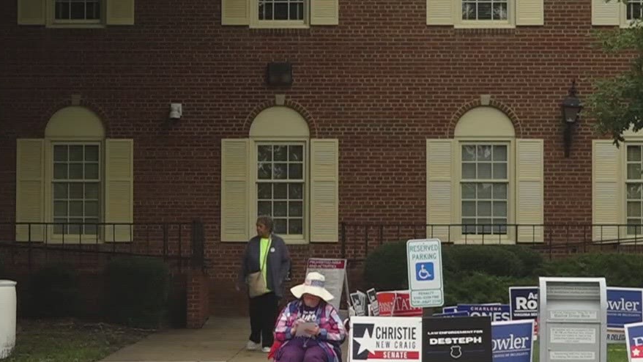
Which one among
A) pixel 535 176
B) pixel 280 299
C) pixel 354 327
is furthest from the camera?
pixel 535 176

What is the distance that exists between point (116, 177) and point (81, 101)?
5.04 ft

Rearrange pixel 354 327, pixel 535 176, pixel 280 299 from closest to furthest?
pixel 354 327, pixel 280 299, pixel 535 176

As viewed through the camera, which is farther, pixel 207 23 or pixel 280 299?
pixel 207 23

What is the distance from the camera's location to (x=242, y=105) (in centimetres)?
2892

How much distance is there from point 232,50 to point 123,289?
19.0ft

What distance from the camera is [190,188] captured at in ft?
95.2

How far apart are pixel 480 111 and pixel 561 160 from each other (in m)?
1.71

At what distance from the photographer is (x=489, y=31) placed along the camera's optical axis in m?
28.9

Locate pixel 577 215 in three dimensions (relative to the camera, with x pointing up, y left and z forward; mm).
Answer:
(-633, -4659, 28776)

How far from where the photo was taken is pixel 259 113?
95.2 feet

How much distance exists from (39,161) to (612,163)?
34.4 ft

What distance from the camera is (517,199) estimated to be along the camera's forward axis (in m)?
28.8

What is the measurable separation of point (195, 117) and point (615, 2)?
7.87m

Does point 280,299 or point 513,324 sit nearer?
point 513,324

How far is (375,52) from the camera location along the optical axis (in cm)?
2892

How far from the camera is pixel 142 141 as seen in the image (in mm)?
29016

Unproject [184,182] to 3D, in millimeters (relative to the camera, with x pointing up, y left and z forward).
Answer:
(-34, 2503, 29035)

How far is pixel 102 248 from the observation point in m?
28.6

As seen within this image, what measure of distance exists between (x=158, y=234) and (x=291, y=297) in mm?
2679

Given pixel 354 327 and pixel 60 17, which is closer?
pixel 354 327

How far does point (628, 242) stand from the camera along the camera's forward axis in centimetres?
2862

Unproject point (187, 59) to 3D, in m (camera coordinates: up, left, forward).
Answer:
(2.21, 2.45, 28.92)
